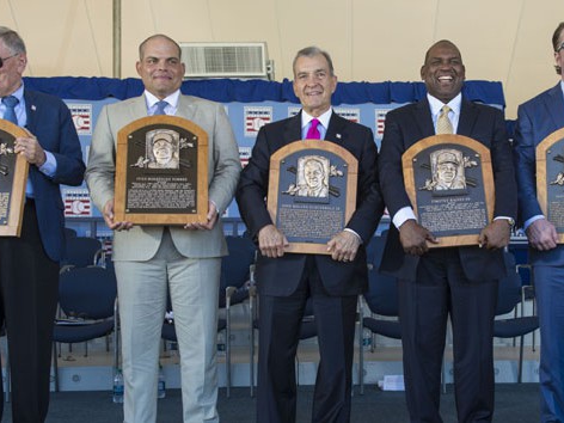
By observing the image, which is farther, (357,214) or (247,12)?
(247,12)

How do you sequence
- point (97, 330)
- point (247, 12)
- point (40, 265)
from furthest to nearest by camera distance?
1. point (247, 12)
2. point (97, 330)
3. point (40, 265)

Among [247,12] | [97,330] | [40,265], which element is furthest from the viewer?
[247,12]

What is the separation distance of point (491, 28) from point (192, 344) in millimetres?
10899

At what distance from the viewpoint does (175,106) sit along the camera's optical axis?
4267 mm

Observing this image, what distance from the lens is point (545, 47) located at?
13.6 metres

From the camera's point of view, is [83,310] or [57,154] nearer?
[57,154]

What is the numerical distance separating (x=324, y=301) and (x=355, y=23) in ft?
34.0

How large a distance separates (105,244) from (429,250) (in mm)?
8217

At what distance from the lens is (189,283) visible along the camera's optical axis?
408 centimetres

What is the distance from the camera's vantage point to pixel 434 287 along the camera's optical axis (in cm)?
402

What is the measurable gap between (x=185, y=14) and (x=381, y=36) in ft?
11.0

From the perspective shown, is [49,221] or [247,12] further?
[247,12]

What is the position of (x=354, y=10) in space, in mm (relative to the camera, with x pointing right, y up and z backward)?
(1210, 3370, -13662)

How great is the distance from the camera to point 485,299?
3978 millimetres

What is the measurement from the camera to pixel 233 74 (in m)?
12.6

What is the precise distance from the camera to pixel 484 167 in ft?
13.1

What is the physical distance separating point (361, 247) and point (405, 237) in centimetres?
32

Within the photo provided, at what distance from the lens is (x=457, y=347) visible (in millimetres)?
4043

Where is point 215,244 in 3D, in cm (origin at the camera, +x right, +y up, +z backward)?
(-34, -17, -418)

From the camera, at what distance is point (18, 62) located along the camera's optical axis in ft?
13.4

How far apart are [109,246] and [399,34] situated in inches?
239

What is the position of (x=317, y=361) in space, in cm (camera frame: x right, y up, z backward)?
(29, -122, -665)
